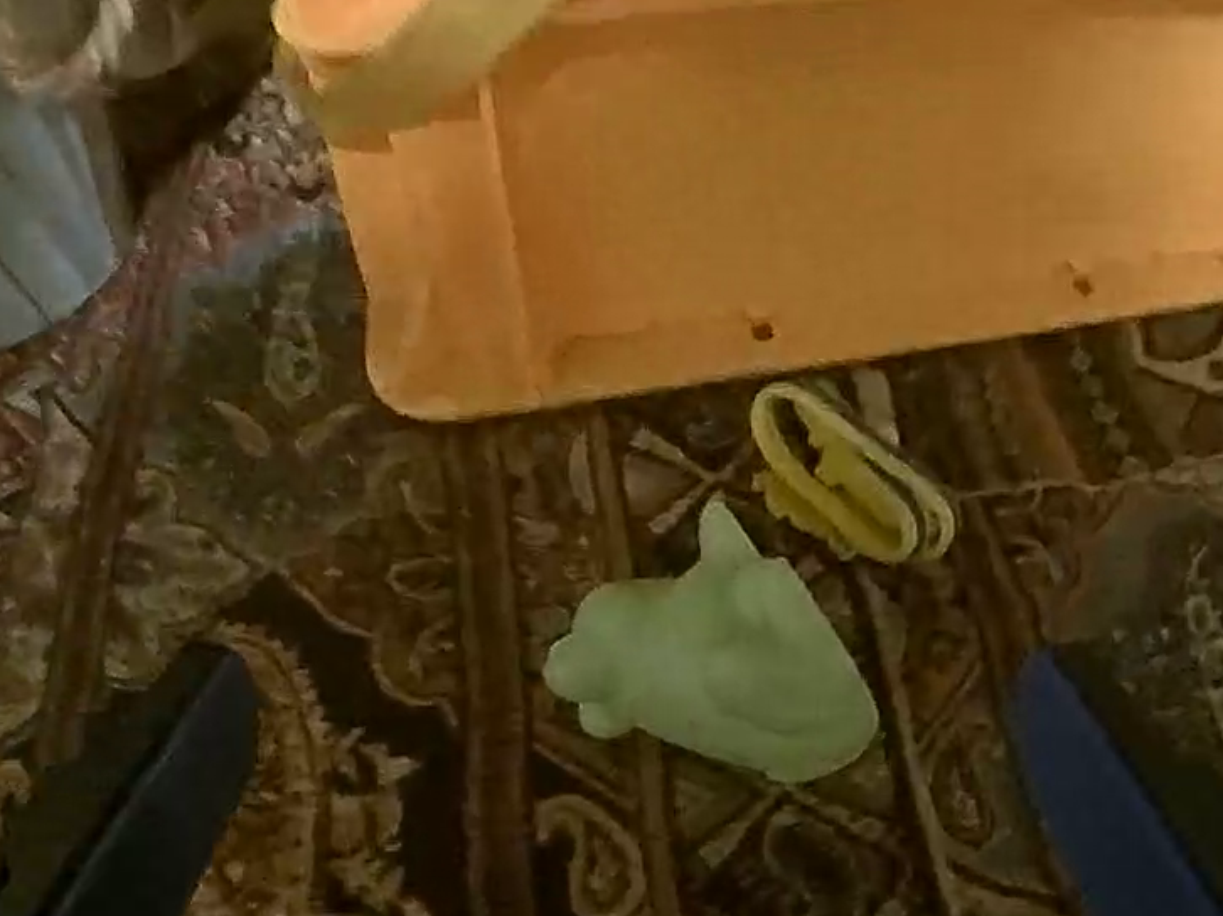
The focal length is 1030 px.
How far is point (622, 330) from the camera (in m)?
0.265
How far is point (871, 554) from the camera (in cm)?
22.5
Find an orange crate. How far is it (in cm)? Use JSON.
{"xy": [1016, 105], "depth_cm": 22.6}
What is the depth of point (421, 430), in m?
0.267
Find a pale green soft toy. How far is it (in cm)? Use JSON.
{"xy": [726, 659], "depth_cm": 17.4}
